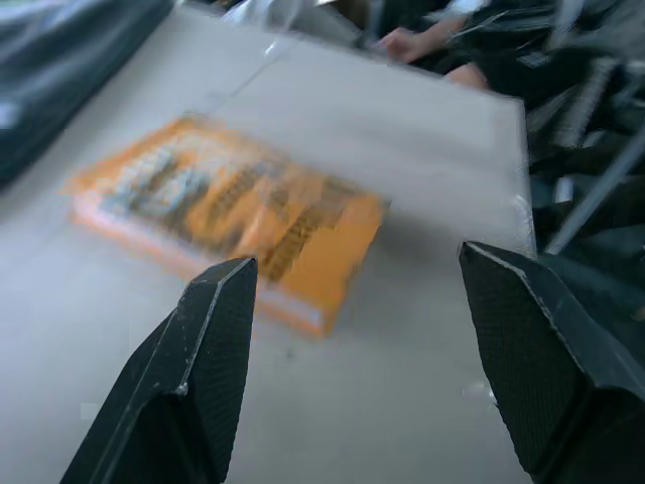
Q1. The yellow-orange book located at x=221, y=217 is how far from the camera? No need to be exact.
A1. Roughly 29 centimeters

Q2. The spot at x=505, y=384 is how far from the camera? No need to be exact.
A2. Roughly 8 centimeters

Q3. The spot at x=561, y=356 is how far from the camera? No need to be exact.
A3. Roughly 6 centimeters

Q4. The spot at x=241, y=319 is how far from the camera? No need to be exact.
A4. Roughly 9 centimeters

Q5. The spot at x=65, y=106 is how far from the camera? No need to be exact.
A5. Roughly 39 centimeters

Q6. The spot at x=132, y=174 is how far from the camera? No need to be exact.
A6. Roughly 31 centimeters

